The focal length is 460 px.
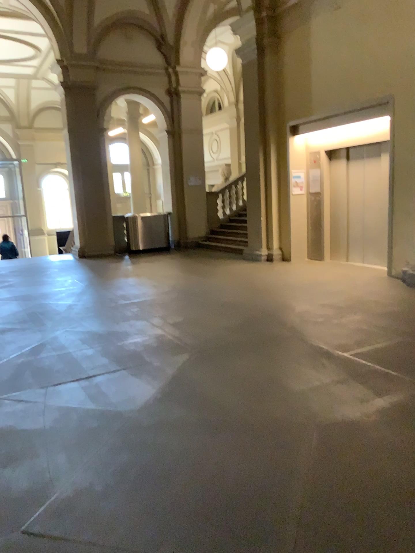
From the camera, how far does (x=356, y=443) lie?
2.52 meters

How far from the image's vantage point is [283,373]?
11.6 ft

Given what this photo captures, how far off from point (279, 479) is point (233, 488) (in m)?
0.23

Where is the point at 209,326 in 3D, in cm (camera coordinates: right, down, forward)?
(1, 55, 491)

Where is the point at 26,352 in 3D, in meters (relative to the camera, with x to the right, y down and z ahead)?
(-1.71, 0.73, 4.32)

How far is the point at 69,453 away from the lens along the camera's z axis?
8.38 ft

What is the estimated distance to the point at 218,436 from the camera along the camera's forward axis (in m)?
2.67

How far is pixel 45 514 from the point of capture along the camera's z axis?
2.07m

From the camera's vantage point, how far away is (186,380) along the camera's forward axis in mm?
3506

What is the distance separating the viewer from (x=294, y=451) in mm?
2471

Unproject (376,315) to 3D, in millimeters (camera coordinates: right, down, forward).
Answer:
(1809, 437, 4965)

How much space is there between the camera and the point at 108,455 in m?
2.51

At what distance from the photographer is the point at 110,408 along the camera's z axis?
10.2 feet

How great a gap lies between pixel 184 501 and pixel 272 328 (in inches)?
109

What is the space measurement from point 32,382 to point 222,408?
1585 mm

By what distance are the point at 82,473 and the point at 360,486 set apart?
1379 mm

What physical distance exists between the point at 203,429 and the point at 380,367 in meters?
1.60
